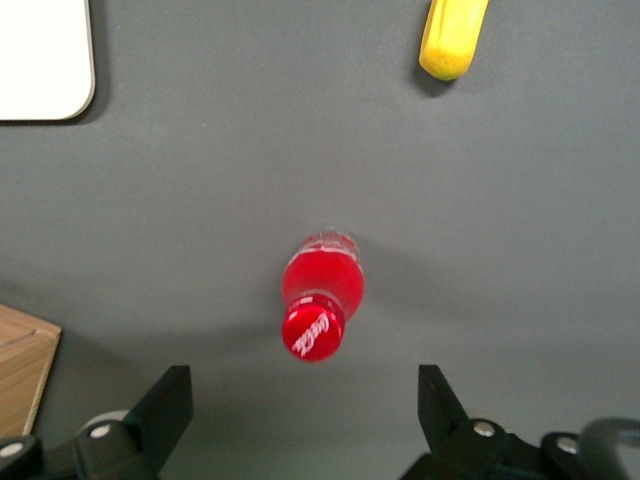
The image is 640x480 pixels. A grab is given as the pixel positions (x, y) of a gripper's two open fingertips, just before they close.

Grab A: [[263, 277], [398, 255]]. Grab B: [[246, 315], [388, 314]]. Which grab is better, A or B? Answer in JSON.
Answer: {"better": "B", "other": "slips"}

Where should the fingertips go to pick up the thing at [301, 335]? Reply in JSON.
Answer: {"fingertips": [[268, 302], [364, 320]]}

